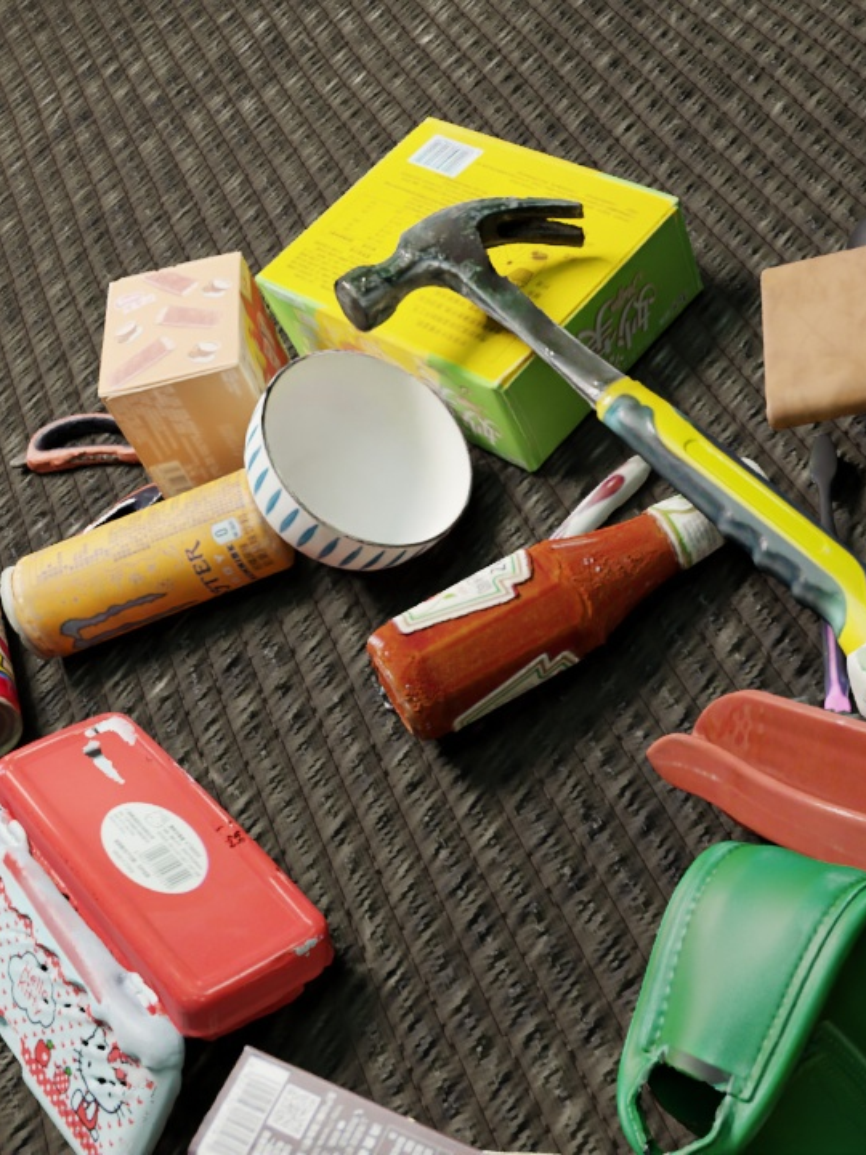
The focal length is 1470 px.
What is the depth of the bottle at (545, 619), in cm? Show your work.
Edge pixels: (385, 697), (707, 520)
Physical span parallel to the image plane ≈ 17.4 cm
Span in pixels = √((707 − 385)² + (697 − 520)²) = 367 px
Distance = focal length × physical span / span in pixels = 1470 × 17.4 / 367 = 69.7 cm
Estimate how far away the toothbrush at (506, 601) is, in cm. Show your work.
Edge pixels: (388, 703), (684, 505)
Physical span parallel to the image plane ≈ 17.9 cm
Span in pixels = √((684 − 388)² + (703 − 505)²) = 356 px
Distance = focal length × physical span / span in pixels = 1470 × 17.9 / 356 = 73.9 cm
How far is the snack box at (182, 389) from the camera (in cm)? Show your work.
Edge pixels: (189, 260), (189, 489)
Physical span parallel to the image plane ≈ 12.7 cm
Span in pixels = 489 − 260 = 229 px
Distance = focal length × physical span / span in pixels = 1470 × 12.7 / 229 = 81.5 cm
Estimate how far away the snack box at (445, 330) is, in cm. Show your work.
Edge pixels: (341, 195), (642, 356)
Physical span parallel to the image plane ≈ 19.5 cm
Span in pixels = √((642 − 341)² + (356 − 195)²) = 341 px
Distance = focal length × physical span / span in pixels = 1470 × 19.5 / 341 = 84.1 cm
